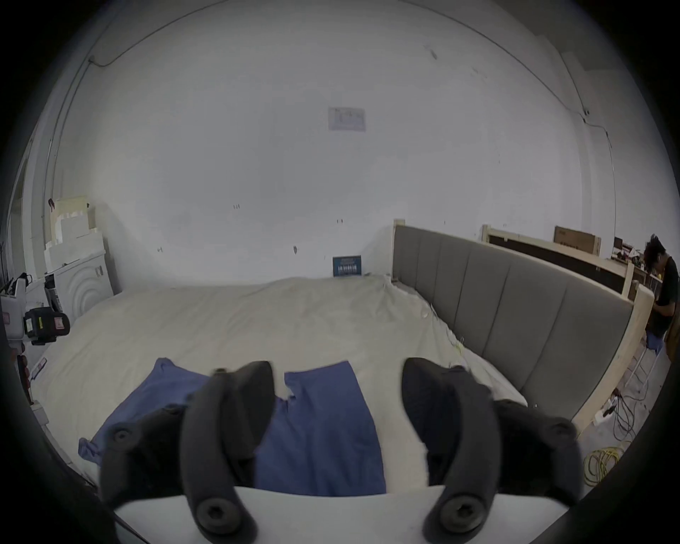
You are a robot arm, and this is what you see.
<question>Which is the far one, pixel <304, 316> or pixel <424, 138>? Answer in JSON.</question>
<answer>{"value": "pixel <424, 138>"}</answer>
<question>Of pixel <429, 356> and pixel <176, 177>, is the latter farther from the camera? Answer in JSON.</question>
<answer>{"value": true}</answer>
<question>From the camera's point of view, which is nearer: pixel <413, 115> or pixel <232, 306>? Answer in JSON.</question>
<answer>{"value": "pixel <232, 306>"}</answer>
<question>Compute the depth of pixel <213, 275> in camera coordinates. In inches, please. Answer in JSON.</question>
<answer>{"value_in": 44.4}</answer>
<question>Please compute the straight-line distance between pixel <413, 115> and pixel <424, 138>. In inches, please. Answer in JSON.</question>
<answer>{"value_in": 6.9}</answer>
